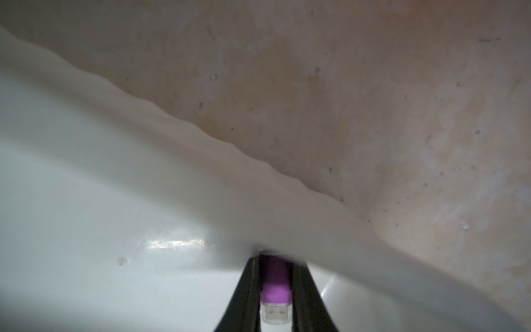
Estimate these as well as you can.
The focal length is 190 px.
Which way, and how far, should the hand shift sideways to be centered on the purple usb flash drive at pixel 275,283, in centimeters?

It's 0.2 centimetres right.

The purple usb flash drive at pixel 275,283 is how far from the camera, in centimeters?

It's 8.3 centimetres away.

